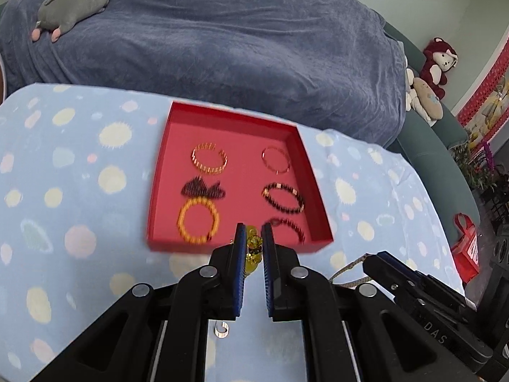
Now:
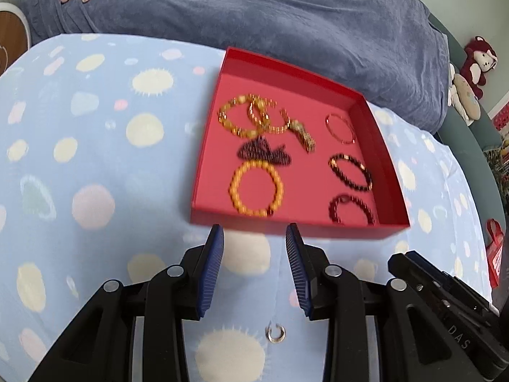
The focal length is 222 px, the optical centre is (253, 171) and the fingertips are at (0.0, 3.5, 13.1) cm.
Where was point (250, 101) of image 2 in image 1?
[193, 147]
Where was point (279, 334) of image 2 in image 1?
[224, 329]
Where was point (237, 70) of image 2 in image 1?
[182, 119]
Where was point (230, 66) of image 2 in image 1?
[176, 117]
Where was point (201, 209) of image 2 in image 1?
[157, 239]
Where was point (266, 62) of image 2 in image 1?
[206, 110]
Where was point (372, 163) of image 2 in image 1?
[304, 187]
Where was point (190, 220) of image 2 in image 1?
[150, 248]
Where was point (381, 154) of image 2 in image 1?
[310, 180]
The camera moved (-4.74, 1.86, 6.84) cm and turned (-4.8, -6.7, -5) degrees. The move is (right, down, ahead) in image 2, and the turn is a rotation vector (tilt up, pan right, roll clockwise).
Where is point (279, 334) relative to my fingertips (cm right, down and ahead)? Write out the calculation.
In image 1: (224, 329)
Lens distortion: too large to triangulate
Depth ≈ 15.9 cm
Right of the camera ≈ 2.3 cm
Down from the camera ≈ 14.6 cm
From the fingertips = (right, down, depth) − fingertips = (2.3, 14.6, 15.9) − (0.0, 3.5, 13.1) = (2.3, 11.1, 2.8) cm
Between the fingers? no
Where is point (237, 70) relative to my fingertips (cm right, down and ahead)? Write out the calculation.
In image 1: (182, 119)
Lens distortion: too large to triangulate
Depth ≈ 30.9 cm
Right of the camera ≈ -2.4 cm
Down from the camera ≈ -15.2 cm
From the fingertips = (right, down, depth) − fingertips = (-2.4, -15.2, 30.9) − (0.0, 3.5, 13.1) = (-2.4, -18.7, 17.8) cm
Between the fingers? no
